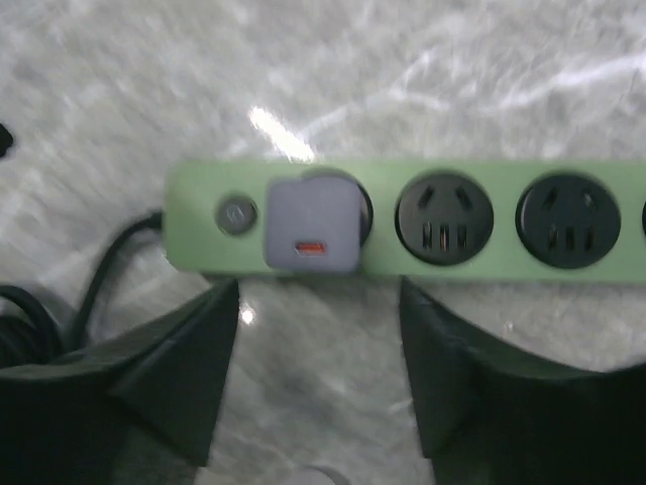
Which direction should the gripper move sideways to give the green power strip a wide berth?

Right

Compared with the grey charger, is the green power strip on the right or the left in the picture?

Left

